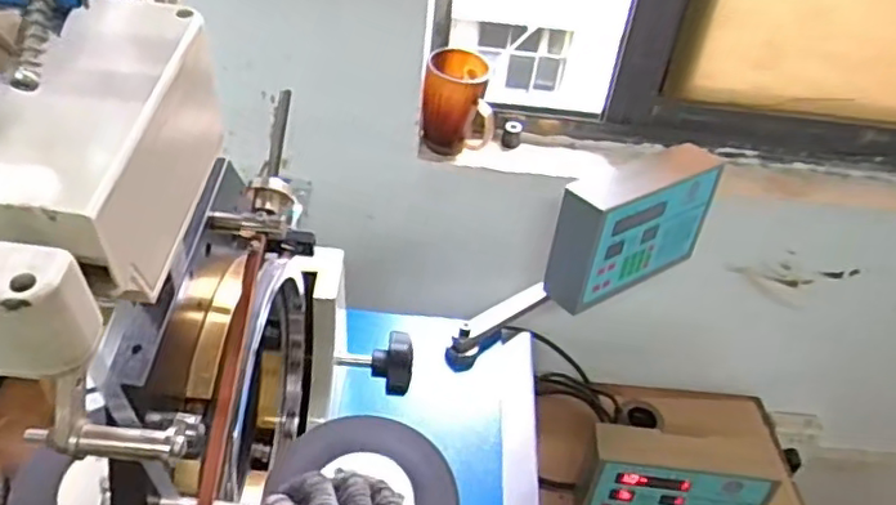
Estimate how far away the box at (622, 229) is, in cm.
87.0
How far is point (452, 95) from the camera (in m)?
0.886
